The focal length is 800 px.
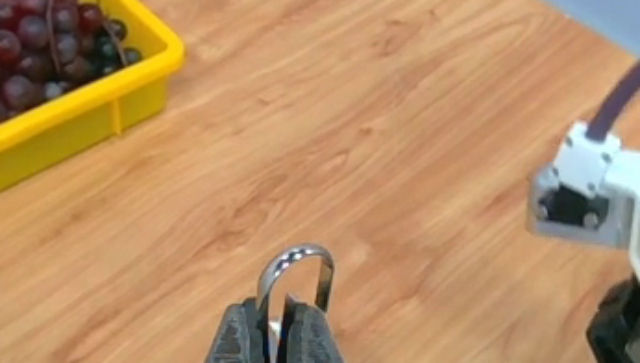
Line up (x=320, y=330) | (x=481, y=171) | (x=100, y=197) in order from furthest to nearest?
(x=481, y=171), (x=100, y=197), (x=320, y=330)

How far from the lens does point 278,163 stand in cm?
59.2

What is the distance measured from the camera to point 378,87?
0.66 m

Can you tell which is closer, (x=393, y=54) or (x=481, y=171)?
(x=481, y=171)

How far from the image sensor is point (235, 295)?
51.2 cm

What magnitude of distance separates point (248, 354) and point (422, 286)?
43.1 centimetres

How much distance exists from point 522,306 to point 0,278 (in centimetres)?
34.0

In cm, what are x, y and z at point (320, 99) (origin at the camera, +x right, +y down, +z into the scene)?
(0.0, -6.5, 64.2)

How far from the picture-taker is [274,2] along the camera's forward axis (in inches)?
28.15

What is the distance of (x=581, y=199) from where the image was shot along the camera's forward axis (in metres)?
0.29

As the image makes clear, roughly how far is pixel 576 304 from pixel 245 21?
0.36 meters

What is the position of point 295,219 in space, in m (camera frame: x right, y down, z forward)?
(-0.018, 0.027, 0.558)

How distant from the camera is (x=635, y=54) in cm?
80.7

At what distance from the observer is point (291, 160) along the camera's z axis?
1.953 feet

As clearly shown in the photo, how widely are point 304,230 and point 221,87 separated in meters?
0.15

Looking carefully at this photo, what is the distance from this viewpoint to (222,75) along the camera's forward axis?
64.5 centimetres

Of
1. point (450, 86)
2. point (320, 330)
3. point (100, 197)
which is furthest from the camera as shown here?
point (450, 86)

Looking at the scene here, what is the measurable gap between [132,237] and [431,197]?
217 millimetres

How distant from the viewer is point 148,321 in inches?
19.30

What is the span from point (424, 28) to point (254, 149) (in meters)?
0.22

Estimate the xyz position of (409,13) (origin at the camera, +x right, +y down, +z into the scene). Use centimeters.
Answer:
(7.9, -14.9, 73.1)

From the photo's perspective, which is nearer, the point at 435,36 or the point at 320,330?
the point at 320,330
